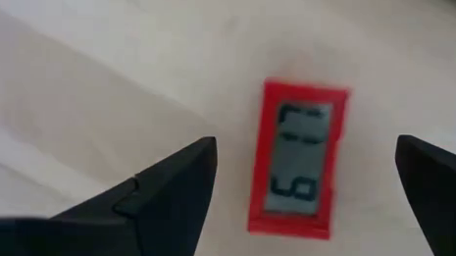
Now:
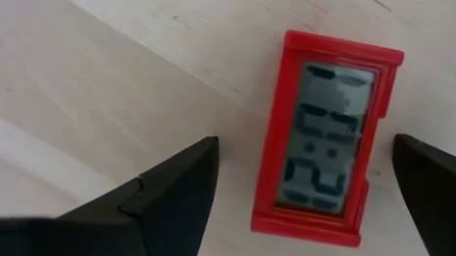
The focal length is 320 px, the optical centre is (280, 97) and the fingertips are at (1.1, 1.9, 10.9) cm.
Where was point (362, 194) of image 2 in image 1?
[329, 199]
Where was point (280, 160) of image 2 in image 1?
[267, 176]
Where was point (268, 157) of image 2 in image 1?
[254, 173]
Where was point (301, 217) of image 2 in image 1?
[285, 219]
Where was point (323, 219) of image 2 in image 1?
[301, 219]
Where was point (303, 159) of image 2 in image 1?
[283, 174]
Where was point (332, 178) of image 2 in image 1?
[306, 187]
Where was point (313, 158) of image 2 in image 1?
[291, 173]
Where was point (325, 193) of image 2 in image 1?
[301, 200]
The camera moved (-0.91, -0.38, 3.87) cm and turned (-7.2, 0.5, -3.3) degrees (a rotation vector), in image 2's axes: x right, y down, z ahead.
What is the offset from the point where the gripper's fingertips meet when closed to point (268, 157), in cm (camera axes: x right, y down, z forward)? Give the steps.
Match in image 1: (254, 173)
Lens distortion: small
Without the rotation = (254, 173) rotated by (7.2, -0.5, 3.3) degrees = (249, 130)
Shift in y = 130 − 157 = -27 px
Pixels from centre = 130 − 97 = 33 px
Depth = (focal length × move down − pixels from centre × move ahead) / shift = (320 × (-0.38) − 33 × 3.87) / (-27) = (-121.6 − 127.71) / (-27) = -249.31 / (-27) = 9.2 cm
Right of the camera = (x − centre x) × depth / focal length = (268 − 280) × 9.2 / 320 = -0.3 cm
Down from the camera = (y − centre y) × depth / focal length = (157 − 97) × 9.2 / 320 = 1.7 cm
From the fingertips = (right, down, depth) − fingertips = (-0.3, 1.7, 9.2) − (1.1, 1.9, 10.9) = (-1.4, -0.2, -1.7) cm
Between the fingers? yes
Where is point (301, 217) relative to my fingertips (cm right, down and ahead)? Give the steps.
Match in image 1: (285, 219)
Lens distortion: small
Without the rotation = (285, 219) rotated by (7.2, -0.5, 3.3) degrees = (276, 175)
Shift in y = 175 − 217 = -42 px
Pixels from centre = 175 − 97 = 78 px
Depth = (focal length × move down − pixels from centre × move ahead) / shift = (320 × (-0.38) − 78 × 3.87) / (-42) = (-121.6 − 301.86) / (-42) = -423.46 / (-42) = 10.1 cm
Right of the camera = (x − centre x) × depth / focal length = (301 − 280) × 10.1 / 320 = 0.7 cm
Down from the camera = (y − centre y) × depth / focal length = (217 − 97) × 10.1 / 320 = 3.8 cm
From the fingertips = (right, down, depth) − fingertips = (0.7, 3.8, 10.1) − (1.1, 1.9, 10.9) = (-0.4, 1.9, -0.8) cm
Between the fingers? maybe
